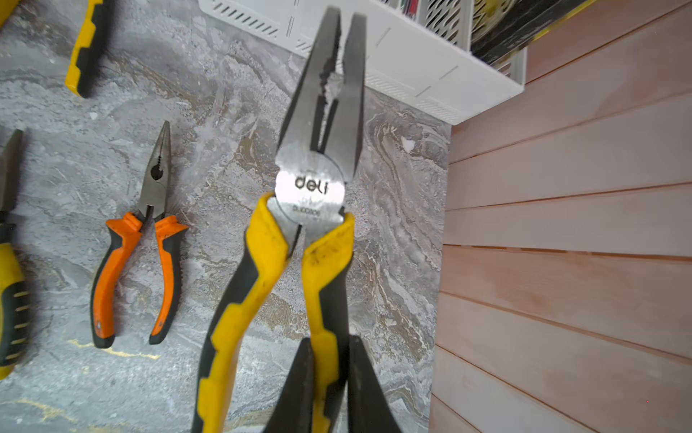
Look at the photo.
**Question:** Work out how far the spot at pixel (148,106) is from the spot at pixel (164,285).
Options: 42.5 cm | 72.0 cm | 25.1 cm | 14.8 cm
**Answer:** 14.8 cm

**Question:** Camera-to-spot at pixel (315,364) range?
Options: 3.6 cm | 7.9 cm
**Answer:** 7.9 cm

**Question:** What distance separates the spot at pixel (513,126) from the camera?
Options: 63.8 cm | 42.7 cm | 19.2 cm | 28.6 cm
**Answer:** 28.6 cm

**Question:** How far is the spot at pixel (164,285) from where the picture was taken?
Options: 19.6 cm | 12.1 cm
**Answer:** 19.6 cm

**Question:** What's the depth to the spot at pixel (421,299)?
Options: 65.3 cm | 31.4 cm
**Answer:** 31.4 cm

